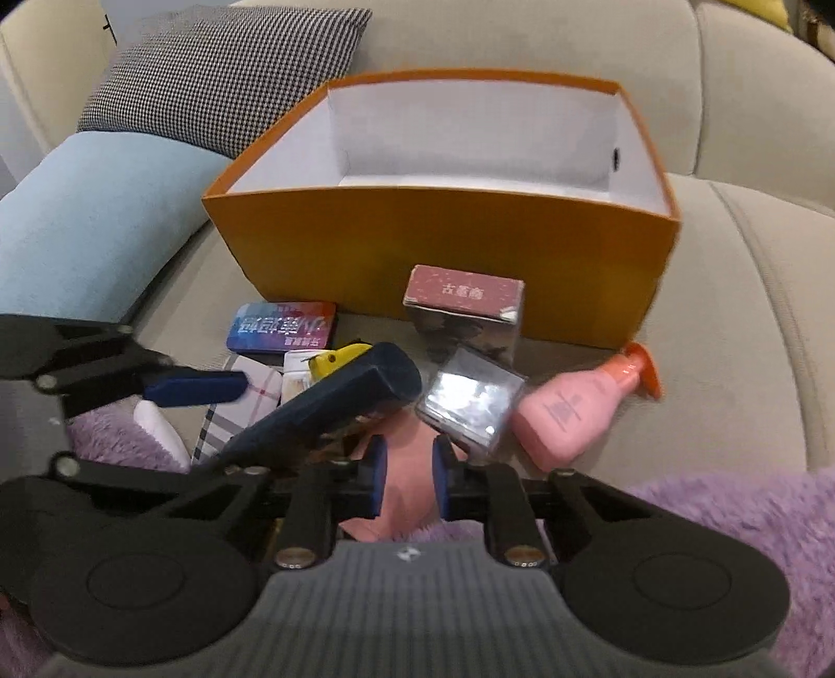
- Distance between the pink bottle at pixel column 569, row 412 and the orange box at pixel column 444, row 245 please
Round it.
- 0.11 metres
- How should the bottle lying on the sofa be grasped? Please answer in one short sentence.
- Grasp it gently around its body, avoiding pressure on the orange top.
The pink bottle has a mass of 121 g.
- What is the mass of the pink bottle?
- 121 g
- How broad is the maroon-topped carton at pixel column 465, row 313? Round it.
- 0.05 metres
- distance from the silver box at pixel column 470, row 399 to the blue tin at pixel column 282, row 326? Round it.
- 0.16 metres
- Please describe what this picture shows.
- A gripper is positioned over a beige sofa on which an open orange box with a white interior stands among cushions and assorted small items, including a pink bottle and small cartons.
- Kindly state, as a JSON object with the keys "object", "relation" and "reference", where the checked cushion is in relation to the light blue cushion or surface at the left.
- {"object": "checked cushion", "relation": "next to", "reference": "light blue cushion or surface"}
